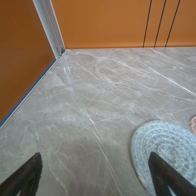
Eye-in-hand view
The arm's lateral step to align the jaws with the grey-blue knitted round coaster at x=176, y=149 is 11.8 centimetres right.
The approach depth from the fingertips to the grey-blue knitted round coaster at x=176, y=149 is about 4.6 centimetres.
